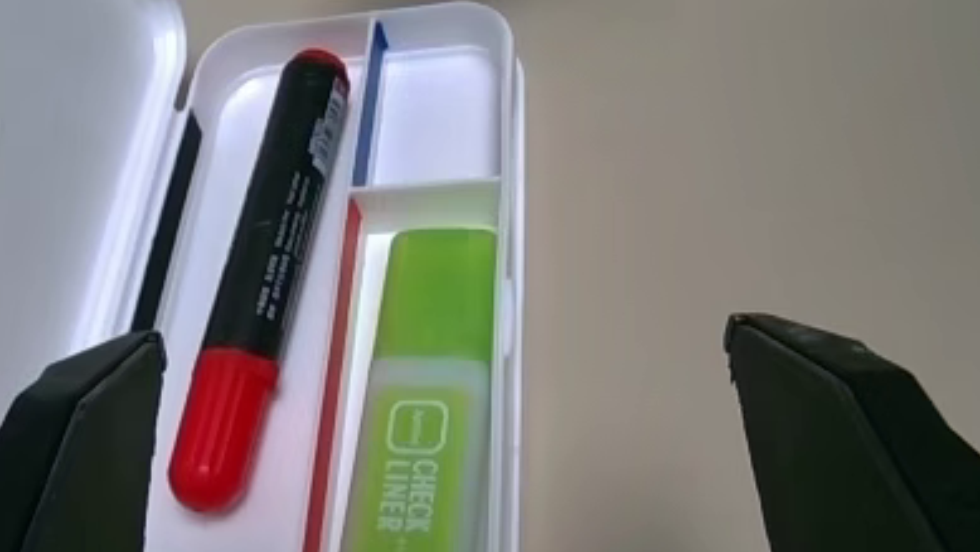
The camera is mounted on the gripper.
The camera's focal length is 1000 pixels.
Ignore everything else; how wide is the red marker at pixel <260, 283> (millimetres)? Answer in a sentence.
The breadth of the red marker at pixel <260, 283> is about 17 millimetres.

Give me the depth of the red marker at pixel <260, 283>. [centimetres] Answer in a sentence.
The red marker at pixel <260, 283> lies at roughly 21.8 centimetres from the camera.

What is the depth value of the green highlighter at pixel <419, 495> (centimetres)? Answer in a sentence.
Seen from the camera, the green highlighter at pixel <419, 495> lies at a depth of 18.5 centimetres.

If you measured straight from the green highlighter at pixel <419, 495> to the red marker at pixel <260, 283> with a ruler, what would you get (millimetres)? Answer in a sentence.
The estimated distance from the red marker at pixel <260, 283> to the green highlighter at pixel <419, 495> is 62 millimetres.

